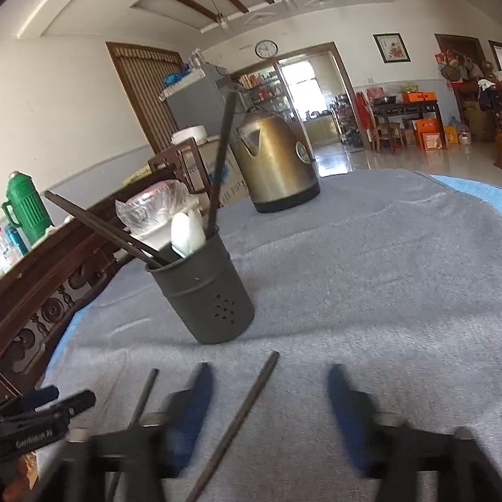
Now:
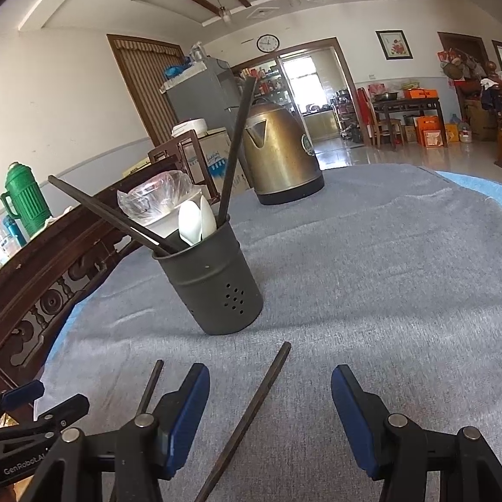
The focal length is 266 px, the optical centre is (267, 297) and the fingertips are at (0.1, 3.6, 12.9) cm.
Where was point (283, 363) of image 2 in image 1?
[271, 372]
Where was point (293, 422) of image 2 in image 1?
[279, 430]
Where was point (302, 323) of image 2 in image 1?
[291, 332]
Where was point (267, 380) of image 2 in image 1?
[255, 389]
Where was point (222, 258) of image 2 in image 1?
[211, 270]
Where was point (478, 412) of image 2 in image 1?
[465, 422]
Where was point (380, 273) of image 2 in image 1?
[370, 281]
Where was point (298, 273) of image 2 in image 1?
[289, 283]
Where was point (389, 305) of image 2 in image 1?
[377, 314]
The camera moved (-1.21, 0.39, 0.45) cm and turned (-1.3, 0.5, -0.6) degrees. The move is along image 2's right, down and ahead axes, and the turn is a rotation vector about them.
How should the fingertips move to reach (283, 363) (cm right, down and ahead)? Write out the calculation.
In image 1: (271, 372)
Lens distortion: small
With the camera's turn undone = (271, 372) rotated by (1.3, -0.5, 0.6) degrees = (268, 366)
Parallax in x = 268 - 283 = -15 px
Pixels from centre = 268 - 267 = 1 px
Depth = (focal length * move right - pixels from centre * move ahead) / parallax = (266 * (-1.21) - 1 * 0.45) / (-15) = (-321.86 - 0.45) / (-15) = -322.31 / (-15) = 21.5 cm
Right of the camera = (x - centre x) * depth / focal length = (283 - 267) * 21.5 / 266 = 1.3 cm
Down from the camera = (y - centre y) * depth / focal length = (363 - 297) * 21.5 / 266 = 5.3 cm
Offset = (right, down, depth) - fingertips = (1.3, 5.3, 21.5) - (0.1, 3.6, 12.9) = (1.2, 1.7, 8.6) cm
Between the fingers? no
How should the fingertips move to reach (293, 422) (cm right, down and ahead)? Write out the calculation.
In image 1: (279, 430)
Lens distortion: too large to triangulate
Depth by eye: about 16.7 cm
Right of the camera: about 1.7 cm
Down from the camera: about 8.5 cm
Offset = (right, down, depth) - fingertips = (1.7, 8.5, 16.7) - (0.1, 3.6, 12.9) = (1.6, 4.9, 3.8) cm
Between the fingers? no
